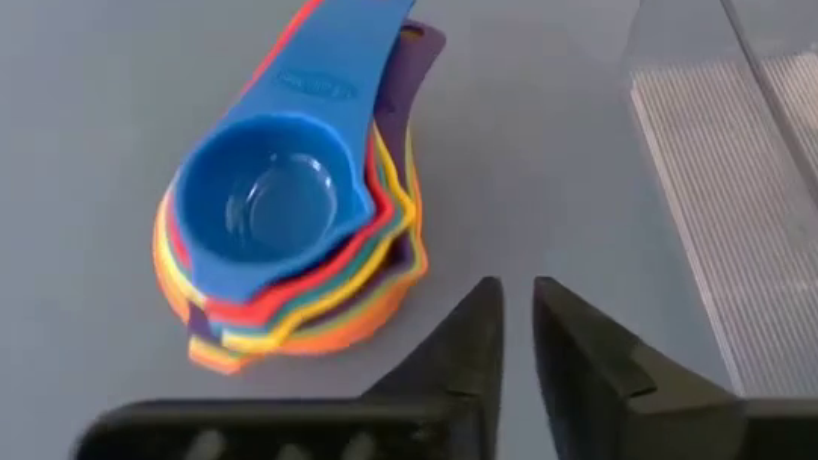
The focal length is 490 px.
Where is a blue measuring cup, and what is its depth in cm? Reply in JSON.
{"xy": [274, 200], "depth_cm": 16.4}
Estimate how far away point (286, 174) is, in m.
0.167
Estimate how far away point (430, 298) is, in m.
0.215
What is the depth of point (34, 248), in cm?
21.2
